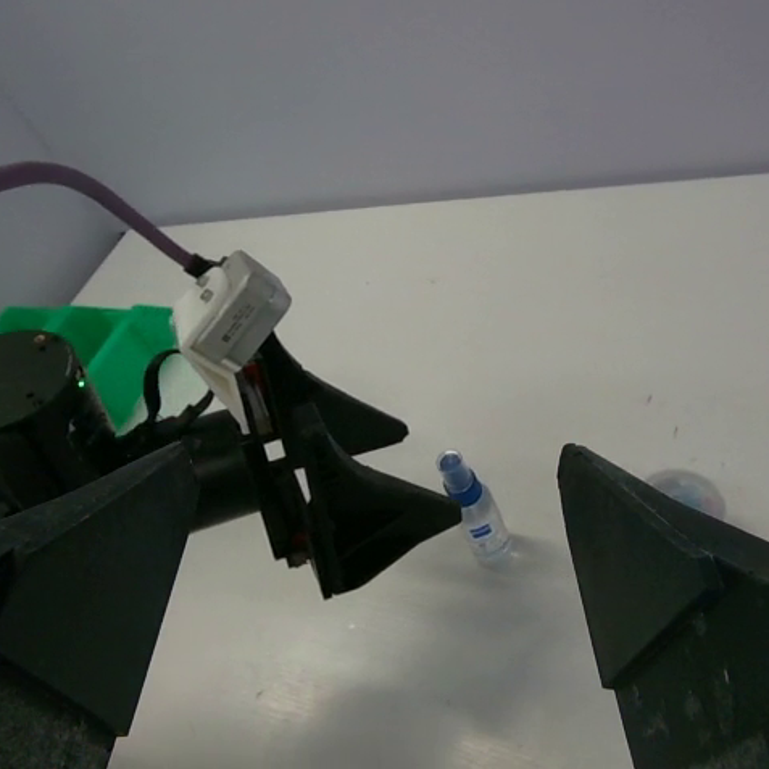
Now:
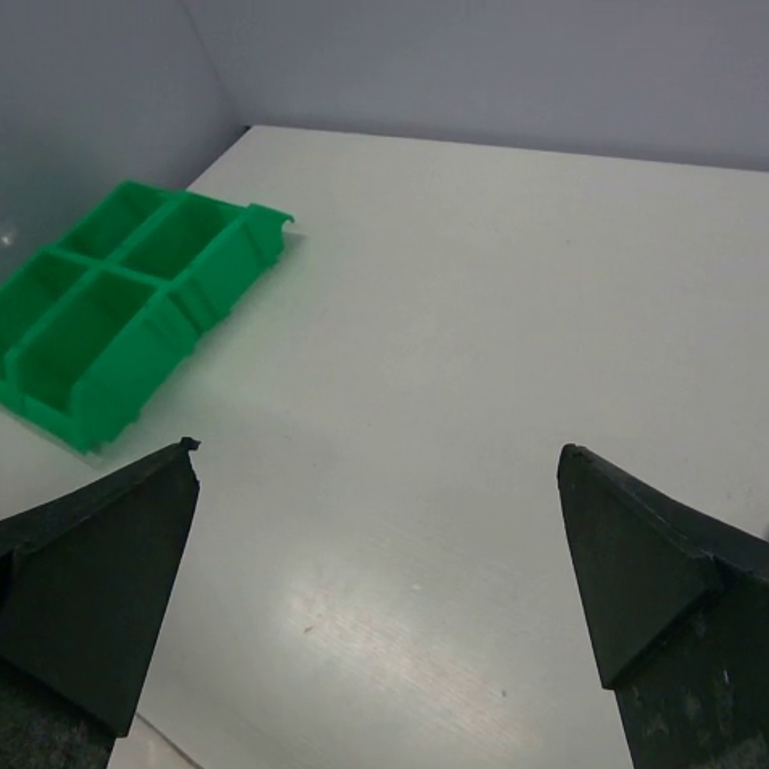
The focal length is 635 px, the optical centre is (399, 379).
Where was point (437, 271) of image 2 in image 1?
[322, 332]
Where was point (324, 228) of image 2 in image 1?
hidden
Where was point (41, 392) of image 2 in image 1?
out of view
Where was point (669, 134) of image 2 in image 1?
[501, 172]
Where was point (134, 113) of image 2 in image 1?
[5, 241]
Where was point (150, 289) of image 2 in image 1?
hidden
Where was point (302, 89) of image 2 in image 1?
[167, 189]
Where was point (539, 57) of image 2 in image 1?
[373, 126]
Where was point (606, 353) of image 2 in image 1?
[484, 374]
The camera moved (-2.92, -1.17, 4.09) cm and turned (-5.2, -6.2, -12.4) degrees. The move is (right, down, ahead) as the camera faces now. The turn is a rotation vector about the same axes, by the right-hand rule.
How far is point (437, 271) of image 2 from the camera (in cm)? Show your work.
In image 1: (322, 332)
Lens distortion: small
Corrected for the turn = (322, 332) rotated by (5.2, 6.2, 12.4) degrees = (408, 266)
Disparity in x = 408 - 437 = -29 px
Pixels from centre = 408 - 399 = 9 px
Depth = (focal length · move right - pixels from centre · move ahead) / disparity = (635 · (-2.92) - 9 · 4.09) / (-29) = (-1854.2 - 36.81) / (-29) = -1891.01 / (-29) = 65.2 cm
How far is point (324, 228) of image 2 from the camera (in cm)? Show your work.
In image 1: hidden, so can't triangulate
Depth by eye ≈ 76.3 cm
